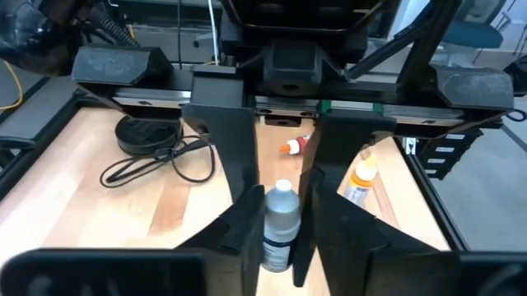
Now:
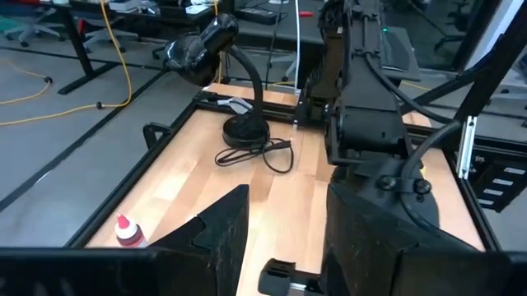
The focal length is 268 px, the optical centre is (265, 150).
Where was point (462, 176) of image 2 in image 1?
[409, 151]
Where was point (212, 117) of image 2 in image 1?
[105, 116]
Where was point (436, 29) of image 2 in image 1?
out of view
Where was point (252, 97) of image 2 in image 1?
hidden
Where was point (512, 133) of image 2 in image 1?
hidden
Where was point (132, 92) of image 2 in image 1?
[23, 90]
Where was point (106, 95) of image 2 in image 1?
out of view
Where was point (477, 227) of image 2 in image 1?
[433, 211]
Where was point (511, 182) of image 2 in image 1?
[452, 149]
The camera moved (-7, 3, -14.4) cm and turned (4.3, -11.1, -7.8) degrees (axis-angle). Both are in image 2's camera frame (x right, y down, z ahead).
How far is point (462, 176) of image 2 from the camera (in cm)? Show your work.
Same point in image 1: (409, 151)
Lens distortion: small
With the camera's turn undone = (409, 151) rotated by (-4.3, 11.1, 7.8) degrees = (483, 199)
Parallax in y = 199 - 176 = 23 px
Pixels from centre = 199 - 150 = 49 px
Depth = (focal length × move down - pixels from centre × move ahead) / parallax = (268 × 3 - 49 × (-14.4)) / 23 = (804 - (-705.6)) / 23 = 1509.6 / 23 = 65.6 cm
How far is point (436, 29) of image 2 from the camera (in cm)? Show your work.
Same point in image 1: out of view, so can't triangulate
Depth ≈ 358.3 cm
